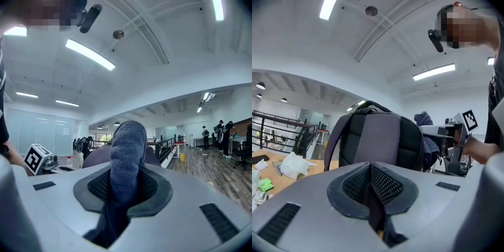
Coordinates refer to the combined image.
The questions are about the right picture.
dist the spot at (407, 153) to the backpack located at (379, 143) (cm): 6.4
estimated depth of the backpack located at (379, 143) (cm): 13.1
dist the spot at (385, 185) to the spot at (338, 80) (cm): 247.4
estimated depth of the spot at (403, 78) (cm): 248.8
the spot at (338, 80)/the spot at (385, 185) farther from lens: spot at (338, 80)
